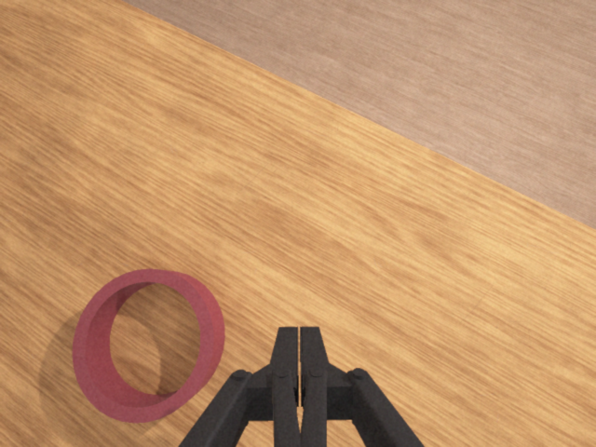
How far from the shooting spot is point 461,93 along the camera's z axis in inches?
38.10

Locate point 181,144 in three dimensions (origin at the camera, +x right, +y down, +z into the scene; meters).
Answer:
(-0.094, -0.064, 0.252)

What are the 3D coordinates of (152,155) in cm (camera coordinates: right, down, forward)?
(-11.8, -5.5, 25.2)

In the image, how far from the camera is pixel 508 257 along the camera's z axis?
0.22 meters

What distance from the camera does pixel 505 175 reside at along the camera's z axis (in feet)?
2.98

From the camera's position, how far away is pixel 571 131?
3.017 ft

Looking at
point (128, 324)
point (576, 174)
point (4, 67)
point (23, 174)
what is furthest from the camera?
point (576, 174)

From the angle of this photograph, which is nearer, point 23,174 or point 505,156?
point 23,174

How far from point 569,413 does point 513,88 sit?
1053 millimetres

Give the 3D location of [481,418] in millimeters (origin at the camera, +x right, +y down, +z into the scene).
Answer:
(117, 124, 199)

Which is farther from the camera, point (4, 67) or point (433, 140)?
point (433, 140)

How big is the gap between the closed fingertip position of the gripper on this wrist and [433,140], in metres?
0.94

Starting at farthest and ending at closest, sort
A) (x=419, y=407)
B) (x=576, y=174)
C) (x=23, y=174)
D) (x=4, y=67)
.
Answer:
1. (x=576, y=174)
2. (x=4, y=67)
3. (x=23, y=174)
4. (x=419, y=407)

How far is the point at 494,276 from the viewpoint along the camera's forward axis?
21.6cm

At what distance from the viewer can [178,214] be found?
240 millimetres

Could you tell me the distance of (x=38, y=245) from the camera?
0.798ft

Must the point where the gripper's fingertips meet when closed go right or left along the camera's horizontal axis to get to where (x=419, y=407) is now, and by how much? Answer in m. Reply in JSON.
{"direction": "right", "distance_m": 0.078}

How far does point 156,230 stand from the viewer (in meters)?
0.24

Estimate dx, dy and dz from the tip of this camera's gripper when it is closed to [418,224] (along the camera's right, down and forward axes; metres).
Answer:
(0.087, -0.055, 0.075)

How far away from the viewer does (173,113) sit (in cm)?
25.9

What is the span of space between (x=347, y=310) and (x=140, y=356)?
0.15 meters

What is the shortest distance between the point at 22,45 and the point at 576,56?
1.35 m

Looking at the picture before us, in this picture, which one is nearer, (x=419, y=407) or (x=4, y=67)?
(x=419, y=407)

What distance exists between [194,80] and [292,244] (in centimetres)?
16.4

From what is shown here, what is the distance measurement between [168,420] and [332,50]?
109.8 cm

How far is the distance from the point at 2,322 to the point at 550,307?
0.39 m
